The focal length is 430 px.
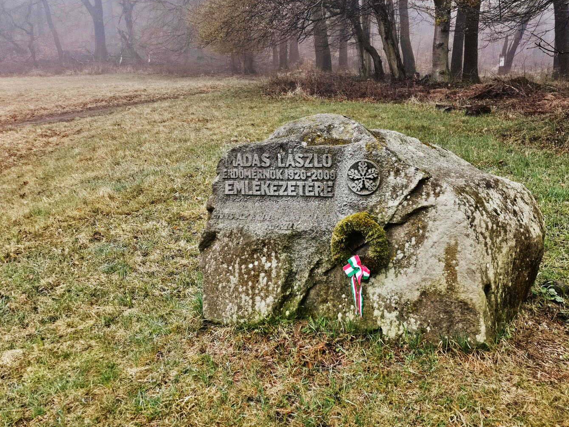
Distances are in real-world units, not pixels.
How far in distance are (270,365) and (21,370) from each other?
1886mm

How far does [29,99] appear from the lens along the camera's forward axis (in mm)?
20313

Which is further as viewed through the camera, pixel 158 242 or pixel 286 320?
pixel 158 242

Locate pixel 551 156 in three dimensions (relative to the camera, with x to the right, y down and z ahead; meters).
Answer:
(4.54, -0.98, 6.82)

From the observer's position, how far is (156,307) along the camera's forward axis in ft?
13.3

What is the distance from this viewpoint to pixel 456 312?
2799mm

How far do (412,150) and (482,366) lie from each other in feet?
5.53

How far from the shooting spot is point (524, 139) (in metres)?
7.86

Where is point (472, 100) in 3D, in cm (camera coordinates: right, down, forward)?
(540, -326, 1170)

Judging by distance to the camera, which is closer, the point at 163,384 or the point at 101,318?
the point at 163,384

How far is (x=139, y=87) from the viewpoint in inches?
960

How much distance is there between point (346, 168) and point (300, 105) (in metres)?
11.2

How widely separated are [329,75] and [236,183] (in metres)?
17.3

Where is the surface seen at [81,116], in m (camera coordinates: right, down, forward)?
(-7.47, -3.65, 16.61)

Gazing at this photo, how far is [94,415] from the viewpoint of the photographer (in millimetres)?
2842

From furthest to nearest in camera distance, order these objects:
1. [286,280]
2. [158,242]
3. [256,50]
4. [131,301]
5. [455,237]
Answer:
1. [256,50]
2. [158,242]
3. [131,301]
4. [286,280]
5. [455,237]

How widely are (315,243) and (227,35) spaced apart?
617 inches

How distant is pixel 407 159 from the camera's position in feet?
10.6

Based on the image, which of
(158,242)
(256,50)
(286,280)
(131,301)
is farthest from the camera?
(256,50)

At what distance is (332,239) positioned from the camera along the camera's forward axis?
3.18m

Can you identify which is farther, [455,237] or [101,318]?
[101,318]

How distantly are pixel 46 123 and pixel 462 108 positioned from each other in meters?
13.6

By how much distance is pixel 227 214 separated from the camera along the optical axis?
3.68 meters
